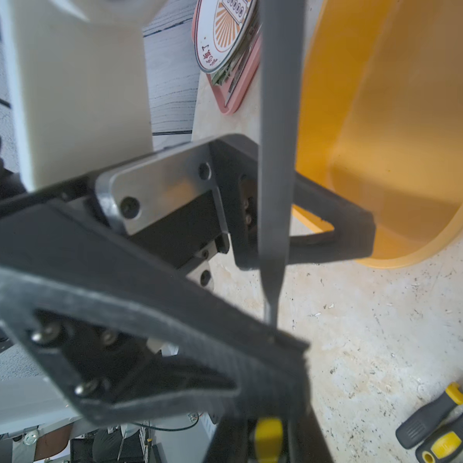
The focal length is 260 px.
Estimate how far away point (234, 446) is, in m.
0.064
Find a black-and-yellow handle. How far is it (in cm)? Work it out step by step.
Position in the image: (428, 417)
Edge pixels: (399, 443), (460, 390)
Span in the image = √((460 - 399)² + (443 - 390)²) = 81 px
Actual span ≈ 5.9 cm
Distance = focal length · actual span / span in the image = 260 · 5.9 / 81 = 18.9 cm
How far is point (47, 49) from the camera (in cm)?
7.2
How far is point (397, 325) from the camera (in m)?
0.214
